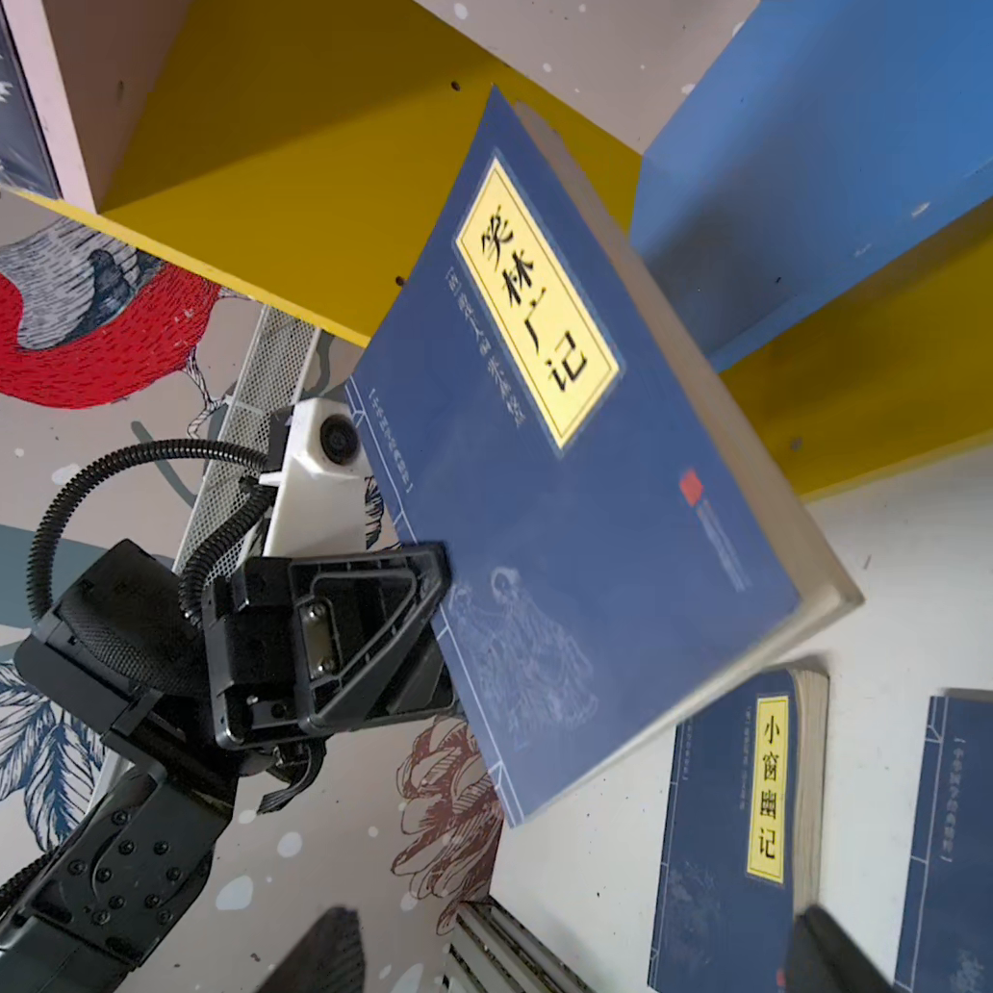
(1) If the left and right halves of the photo were swapped, would the navy book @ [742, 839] end up in the right half?
Solution: no
(2) For the navy book to be deleted by the crop, which half of the frame should be trimmed off, left or right?
Solution: right
